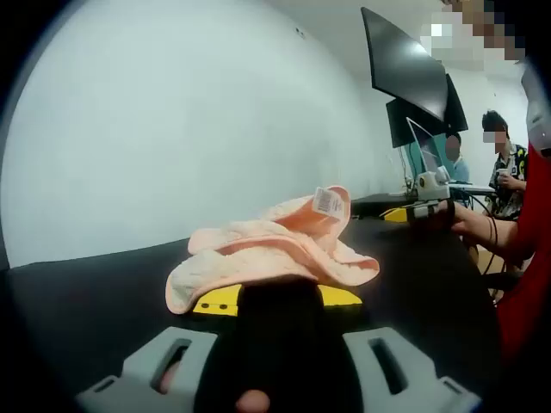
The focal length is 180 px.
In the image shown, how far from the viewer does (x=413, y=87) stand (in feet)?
1.364

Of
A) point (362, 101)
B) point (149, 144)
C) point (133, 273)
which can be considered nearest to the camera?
point (133, 273)

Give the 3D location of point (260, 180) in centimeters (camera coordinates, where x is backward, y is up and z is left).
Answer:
(-75.4, 10.9, 8.1)

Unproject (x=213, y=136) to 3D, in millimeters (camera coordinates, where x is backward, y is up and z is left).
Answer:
(-592, 251, 237)

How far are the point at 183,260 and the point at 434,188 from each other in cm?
55.6

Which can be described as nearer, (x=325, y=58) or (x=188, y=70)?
(x=188, y=70)

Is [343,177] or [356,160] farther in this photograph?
[356,160]

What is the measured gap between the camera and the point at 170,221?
488 millimetres

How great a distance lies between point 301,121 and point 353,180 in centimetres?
75.6

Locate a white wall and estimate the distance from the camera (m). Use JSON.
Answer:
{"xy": [172, 112], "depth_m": 0.467}

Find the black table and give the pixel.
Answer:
(86,292)

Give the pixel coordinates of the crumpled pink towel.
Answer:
(275,254)

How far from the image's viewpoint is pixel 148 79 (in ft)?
1.224

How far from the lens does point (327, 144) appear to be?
1161mm

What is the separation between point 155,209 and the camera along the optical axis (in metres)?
0.452

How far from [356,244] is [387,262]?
3.46 inches

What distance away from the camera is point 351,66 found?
6.016 feet

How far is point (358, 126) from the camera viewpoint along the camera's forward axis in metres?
1.669

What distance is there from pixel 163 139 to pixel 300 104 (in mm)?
806

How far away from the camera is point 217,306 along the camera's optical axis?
0.262 ft
